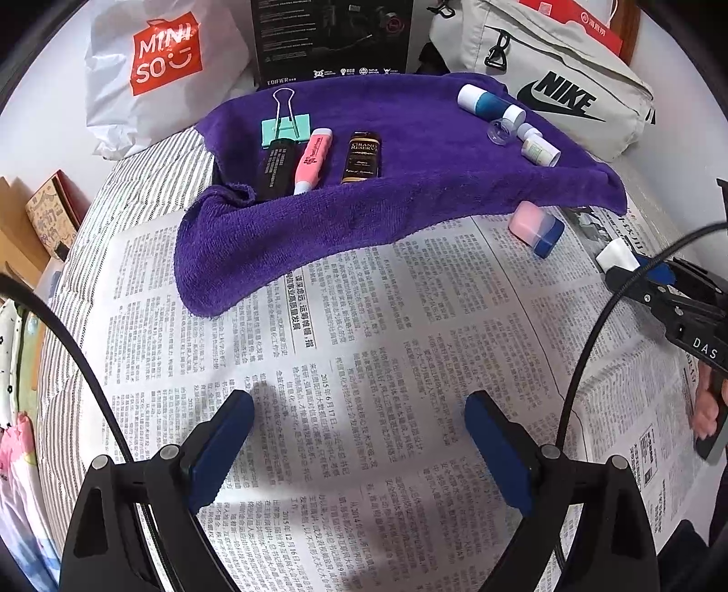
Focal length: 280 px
Query: Where along the depth axis is the purple towel seen at column 409, row 181, counting from the camera? A rough figure will do.
Result: 0.13 m
Query: distance camera the dark bottle seen at column 362, row 157
A rough figure will do.
Result: 0.17 m
Query: Which is farther from the spot the photo was taken from, the newspaper seen at column 364, row 364 or the pink marker seen at column 313, row 160?
Result: The pink marker
Query: Checking: how far is the black tube seen at column 274, row 169 from my camera right now? A rough figure will do.
Result: 0.16 m
Query: Depth reading at the green binder clip seen at column 286, row 126? A rough figure will do.
Result: 0.19 m
